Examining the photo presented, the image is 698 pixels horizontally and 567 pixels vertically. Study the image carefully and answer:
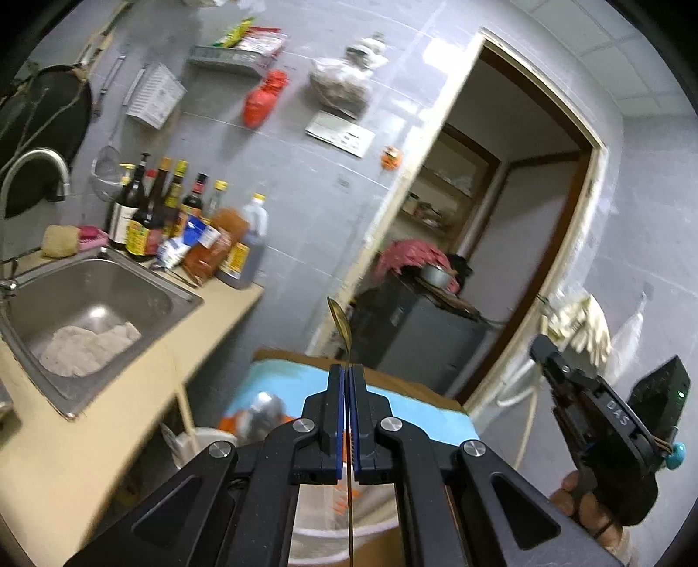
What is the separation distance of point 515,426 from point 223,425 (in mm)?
1049

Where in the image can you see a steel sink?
[87, 301]

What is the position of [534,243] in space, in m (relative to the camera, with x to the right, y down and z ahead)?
(1.043, -0.332, 1.186)

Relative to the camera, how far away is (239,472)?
63mm

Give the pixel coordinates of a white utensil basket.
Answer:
[336,535]

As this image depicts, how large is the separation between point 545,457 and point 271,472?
103.8 centimetres

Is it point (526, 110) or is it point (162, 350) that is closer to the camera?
point (162, 350)

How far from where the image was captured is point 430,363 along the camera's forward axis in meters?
1.32

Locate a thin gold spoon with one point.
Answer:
[340, 321]

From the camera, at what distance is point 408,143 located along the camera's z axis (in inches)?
25.72

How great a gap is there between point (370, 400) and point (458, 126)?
2267mm

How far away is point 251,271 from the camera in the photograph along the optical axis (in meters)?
0.70

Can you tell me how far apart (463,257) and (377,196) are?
53.82 inches

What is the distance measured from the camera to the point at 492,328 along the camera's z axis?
128.8 centimetres

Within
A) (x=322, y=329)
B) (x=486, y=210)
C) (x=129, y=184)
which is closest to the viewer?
(x=129, y=184)

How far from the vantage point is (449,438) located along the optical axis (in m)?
0.49

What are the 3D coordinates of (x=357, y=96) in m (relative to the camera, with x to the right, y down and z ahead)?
(0.033, -0.533, 0.537)

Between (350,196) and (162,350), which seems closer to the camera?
(162,350)

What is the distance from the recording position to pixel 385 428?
0.264 feet

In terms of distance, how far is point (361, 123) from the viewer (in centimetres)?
62.8
